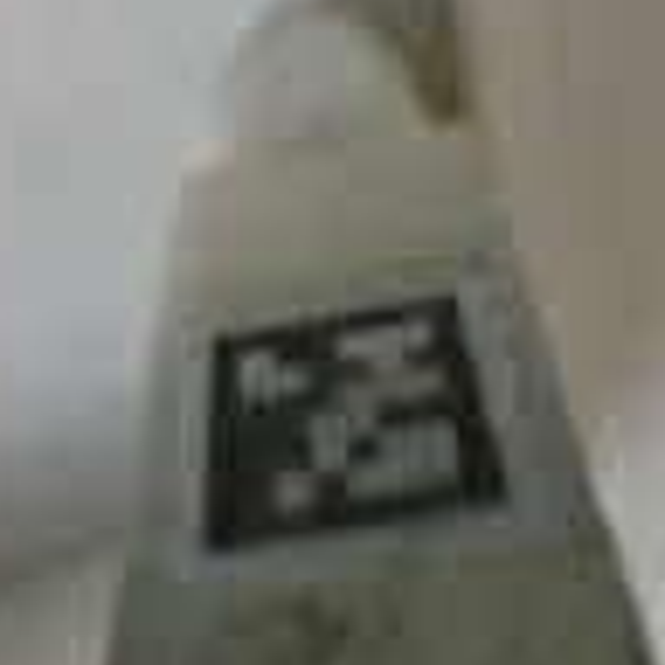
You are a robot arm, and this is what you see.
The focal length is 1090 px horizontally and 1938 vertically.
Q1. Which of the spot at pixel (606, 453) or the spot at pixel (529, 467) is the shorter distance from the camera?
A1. The spot at pixel (529, 467)

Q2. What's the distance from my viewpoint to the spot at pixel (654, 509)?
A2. Around 121 millimetres

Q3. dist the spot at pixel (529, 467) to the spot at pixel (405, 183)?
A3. Around 31 millimetres

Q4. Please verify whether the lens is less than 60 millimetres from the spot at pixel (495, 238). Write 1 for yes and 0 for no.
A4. 0

